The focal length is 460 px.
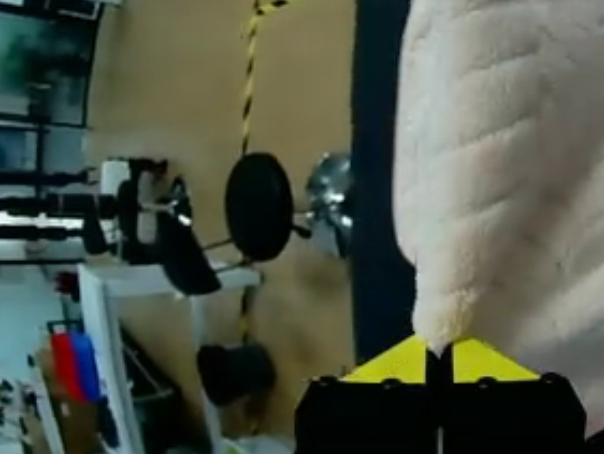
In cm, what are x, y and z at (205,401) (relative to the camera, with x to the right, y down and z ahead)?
(-44.5, 73.4, 182.2)

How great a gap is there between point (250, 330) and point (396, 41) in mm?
1604

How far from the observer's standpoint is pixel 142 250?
95.31 inches

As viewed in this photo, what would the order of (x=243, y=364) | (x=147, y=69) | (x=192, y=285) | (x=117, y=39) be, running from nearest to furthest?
(x=192, y=285) < (x=243, y=364) < (x=147, y=69) < (x=117, y=39)

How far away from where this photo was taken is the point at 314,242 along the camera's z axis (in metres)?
1.469

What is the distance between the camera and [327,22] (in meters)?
1.459

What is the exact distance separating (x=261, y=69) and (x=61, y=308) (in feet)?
10.399

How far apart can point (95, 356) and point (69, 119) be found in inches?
120.25

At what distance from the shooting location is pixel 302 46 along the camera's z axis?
1561 mm

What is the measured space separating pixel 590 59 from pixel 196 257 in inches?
45.84

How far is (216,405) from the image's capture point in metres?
1.666

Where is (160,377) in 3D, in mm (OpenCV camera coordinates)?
(-905, 916, 2602)

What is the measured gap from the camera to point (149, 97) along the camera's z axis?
8.768 feet

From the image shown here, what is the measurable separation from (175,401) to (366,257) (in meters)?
2.374

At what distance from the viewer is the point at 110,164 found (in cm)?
241.6

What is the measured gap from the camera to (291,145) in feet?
5.285

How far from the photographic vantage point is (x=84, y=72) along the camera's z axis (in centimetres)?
380.1

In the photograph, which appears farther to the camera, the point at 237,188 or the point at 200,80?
the point at 200,80

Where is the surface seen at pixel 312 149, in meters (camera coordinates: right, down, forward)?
(0.034, -0.258, 1.525)

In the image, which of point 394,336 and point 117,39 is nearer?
point 394,336

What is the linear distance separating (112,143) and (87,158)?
34.08 inches

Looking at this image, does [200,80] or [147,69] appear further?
[147,69]

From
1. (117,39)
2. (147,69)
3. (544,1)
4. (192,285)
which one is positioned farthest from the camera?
(117,39)
